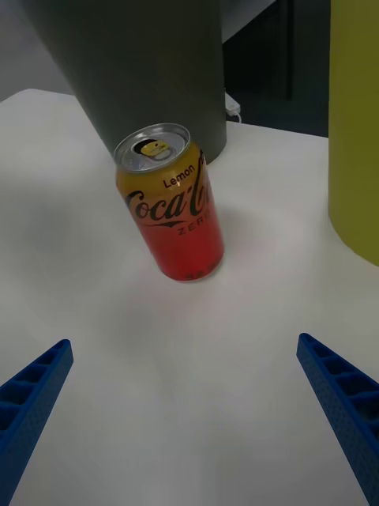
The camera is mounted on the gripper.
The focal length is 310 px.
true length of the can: 13 cm.
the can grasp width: 6 cm.
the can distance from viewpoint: 21 cm.
